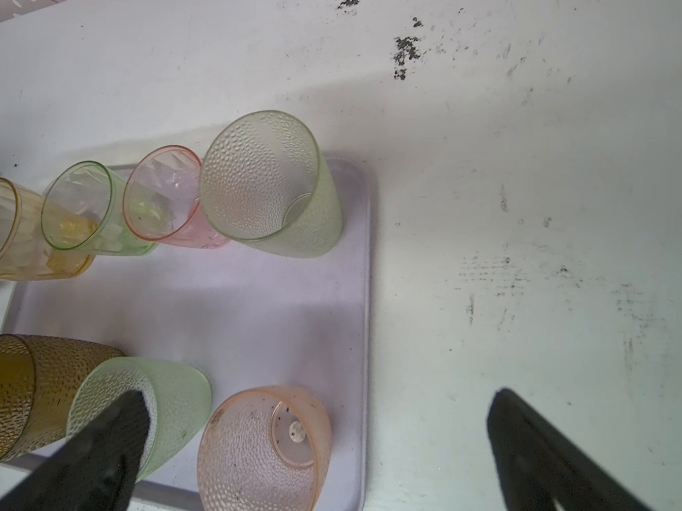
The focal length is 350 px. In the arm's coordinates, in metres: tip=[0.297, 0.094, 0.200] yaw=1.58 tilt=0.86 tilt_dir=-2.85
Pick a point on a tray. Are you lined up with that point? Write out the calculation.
Tray: at (263, 319)
Going straight down, the gripper lands at: (391, 366)
Offset right in the image: about -0.105 m
Offset up in the image: about 0.034 m
Image right, in the arm's axes = (cos(yaw), sin(yaw)) = (cos(1.58), sin(1.58)) = (-0.009, 1.000)
Image up, in the arm's axes = (-sin(yaw), cos(yaw)) = (-1.000, -0.009)
Move = offset right * image right + offset up * image up = -0.105 * (-0.009, 1.000) + 0.034 * (-1.000, -0.009) = (-0.033, -0.105) m
New position = tip + move = (0.297, 0.094) + (-0.033, -0.105) = (0.264, -0.011) m
Distance to move = sqrt((-0.033)^2 + (-0.105)^2) = 0.110 m
Lined up (within 0.02 m)? 0.110 >= 0.02, so no
